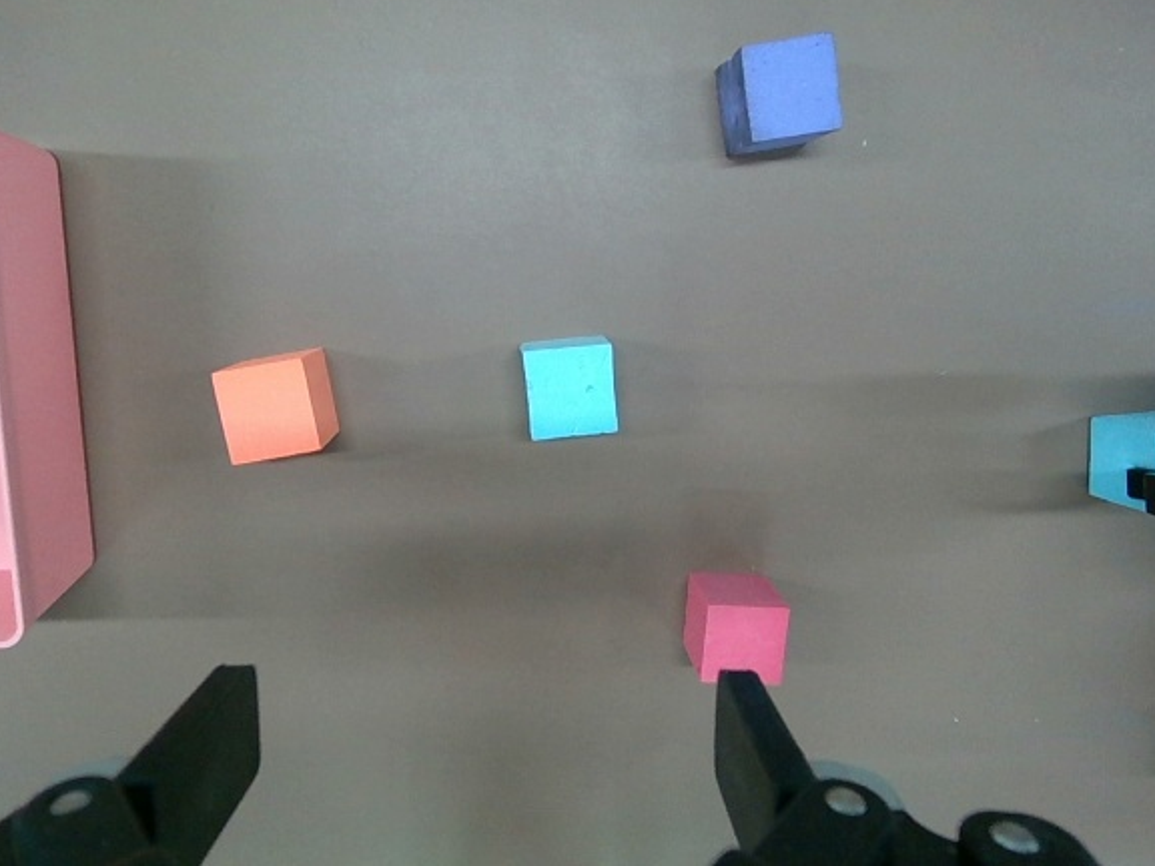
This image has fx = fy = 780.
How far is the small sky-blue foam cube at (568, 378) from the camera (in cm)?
51.7
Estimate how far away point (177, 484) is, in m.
0.568
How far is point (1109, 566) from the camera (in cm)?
60.9
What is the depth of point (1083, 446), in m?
0.591
